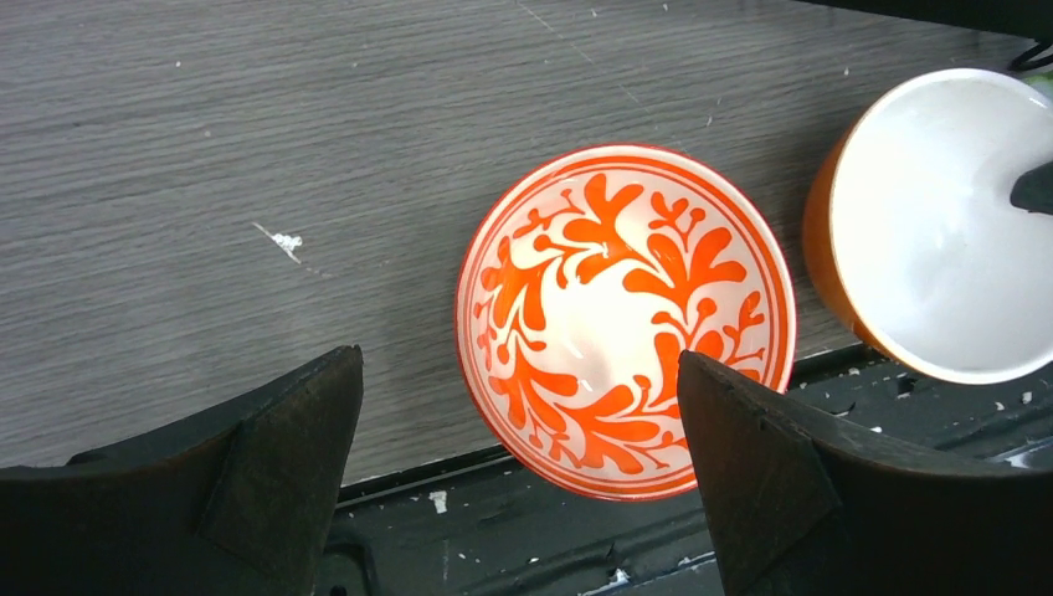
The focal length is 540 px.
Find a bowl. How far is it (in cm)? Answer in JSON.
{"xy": [623, 272], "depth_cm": 21.7}
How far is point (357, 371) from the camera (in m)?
0.146
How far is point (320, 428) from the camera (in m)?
0.120
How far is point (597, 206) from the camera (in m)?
0.201
